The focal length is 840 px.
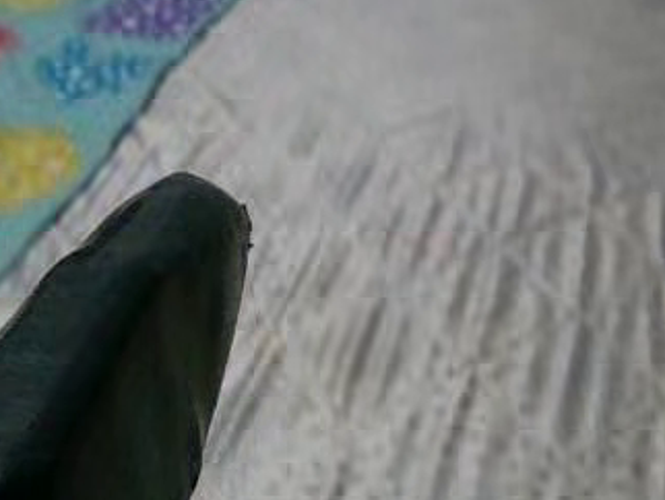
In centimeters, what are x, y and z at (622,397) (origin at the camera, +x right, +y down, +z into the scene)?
(19.5, 10.0, 55.6)

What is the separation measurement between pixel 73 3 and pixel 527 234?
63.9 cm

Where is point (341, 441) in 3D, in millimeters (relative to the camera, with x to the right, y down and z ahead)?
(8, 120, 546)

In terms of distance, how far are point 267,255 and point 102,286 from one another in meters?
0.61

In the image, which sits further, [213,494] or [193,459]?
[213,494]

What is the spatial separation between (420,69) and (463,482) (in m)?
0.51

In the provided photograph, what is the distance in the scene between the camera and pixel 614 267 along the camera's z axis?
0.65 m

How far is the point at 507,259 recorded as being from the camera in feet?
2.18

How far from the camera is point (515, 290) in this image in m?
0.64

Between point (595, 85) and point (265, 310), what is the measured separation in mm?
454

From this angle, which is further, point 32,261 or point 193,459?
point 32,261

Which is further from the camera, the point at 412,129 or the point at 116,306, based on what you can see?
the point at 412,129

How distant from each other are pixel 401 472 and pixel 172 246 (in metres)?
0.46

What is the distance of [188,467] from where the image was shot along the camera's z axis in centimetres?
9.0

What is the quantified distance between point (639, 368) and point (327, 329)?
0.22 meters

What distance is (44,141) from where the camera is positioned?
0.82m

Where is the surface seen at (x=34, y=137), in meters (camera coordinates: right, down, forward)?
(-0.272, -0.105, 0.823)

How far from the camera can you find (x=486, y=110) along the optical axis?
0.83 m

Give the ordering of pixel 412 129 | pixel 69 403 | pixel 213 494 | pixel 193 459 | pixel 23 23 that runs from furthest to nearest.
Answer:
pixel 23 23
pixel 412 129
pixel 213 494
pixel 193 459
pixel 69 403

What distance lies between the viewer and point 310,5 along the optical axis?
1.02 metres

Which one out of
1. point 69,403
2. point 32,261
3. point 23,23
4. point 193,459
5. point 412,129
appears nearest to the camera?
point 69,403

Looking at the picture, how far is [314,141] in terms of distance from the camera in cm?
80.2

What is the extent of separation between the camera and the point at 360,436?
54.8 centimetres
